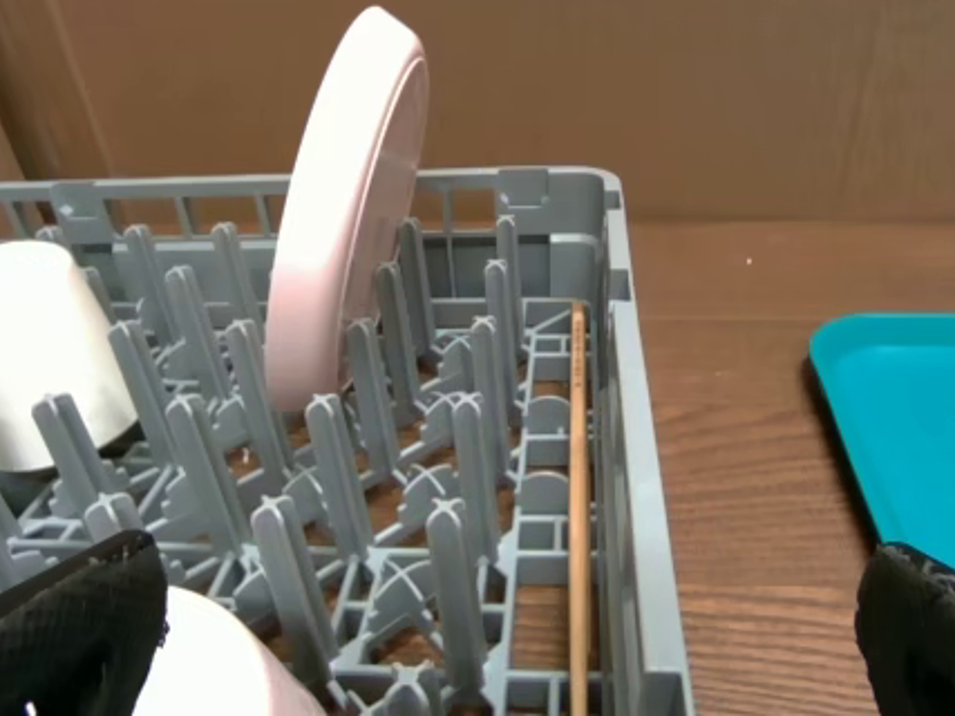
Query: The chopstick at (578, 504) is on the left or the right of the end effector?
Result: Right, as far as I can tell.
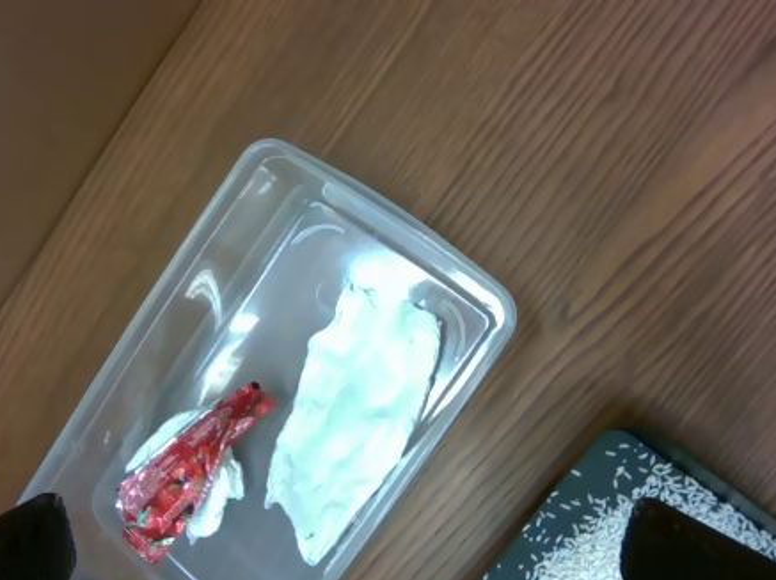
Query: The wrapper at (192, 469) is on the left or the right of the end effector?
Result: Left, as far as I can tell.
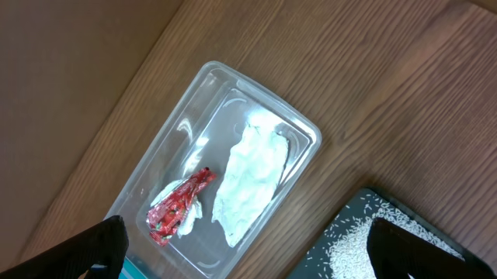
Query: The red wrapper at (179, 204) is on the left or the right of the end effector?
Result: Left, as far as I can tell.
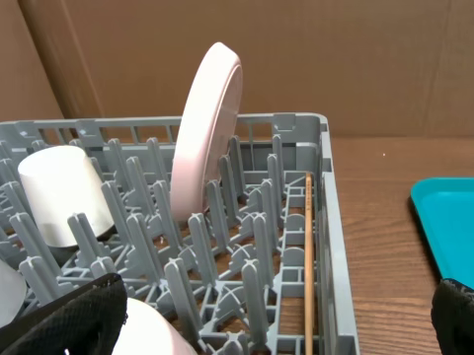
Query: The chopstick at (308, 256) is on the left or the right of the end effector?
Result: Right, as far as I can tell.
